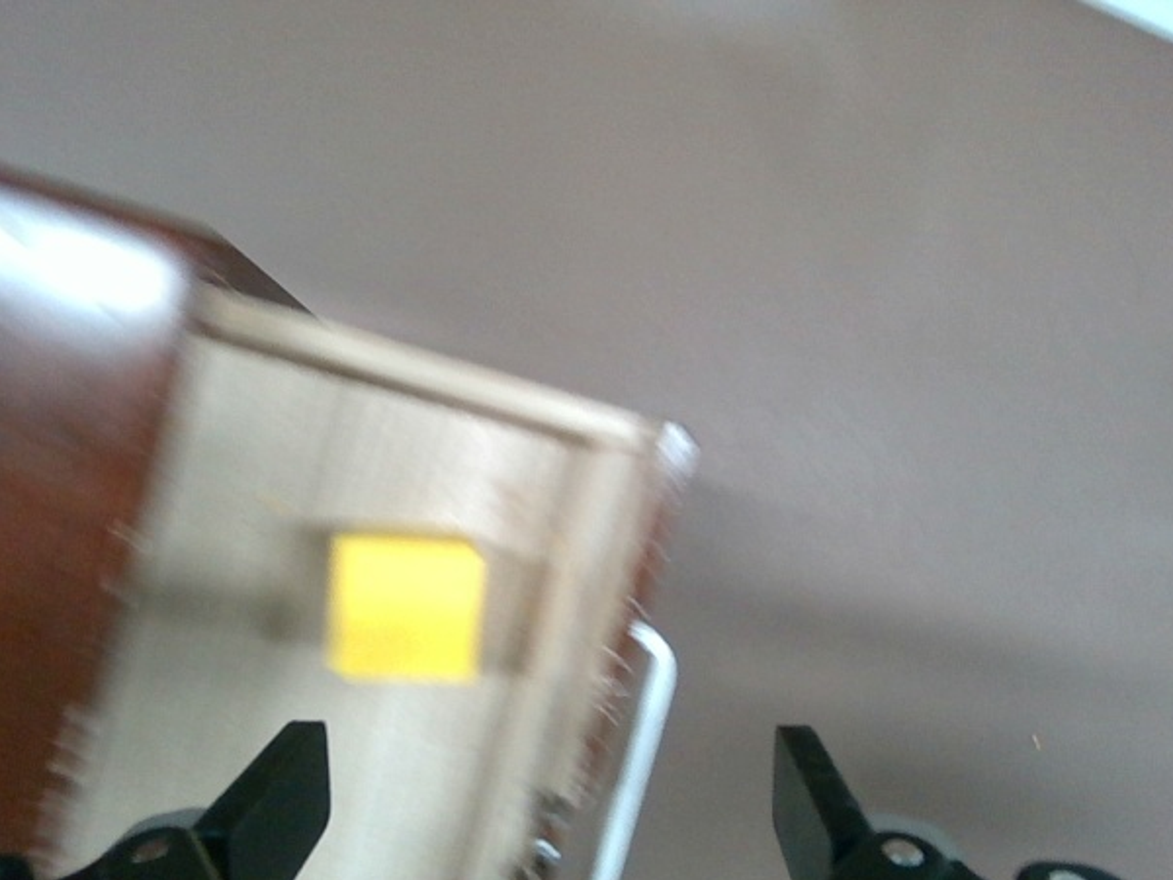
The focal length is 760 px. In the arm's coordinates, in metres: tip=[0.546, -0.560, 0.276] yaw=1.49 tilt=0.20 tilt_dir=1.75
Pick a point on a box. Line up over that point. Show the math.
Box: pixel (45, 296)
Spot straight below the gripper: (500, 609)
Error right in the picture ≈ -0.126 m
Error up in the picture ≈ 0.112 m
Picture right, in the arm's axes = (cos(yaw), sin(yaw)) = (cos(1.49), sin(1.49)) = (0.081, 0.997)
Picture up, in the arm's axes = (-sin(yaw), cos(yaw)) = (-0.997, 0.081)
Move = error right · picture right + error up · picture up = -0.126 · (0.081, 0.997) + 0.112 · (-0.997, 0.081) = (-0.122, -0.117) m
New position = tip + move = (0.546, -0.560) + (-0.122, -0.117) = (0.424, -0.677) m
Distance to move = √((-0.122)² + (-0.117)²) = 0.169 m
Already lined up (within 0.02 m)? 0.169 ≥ 0.02, so no
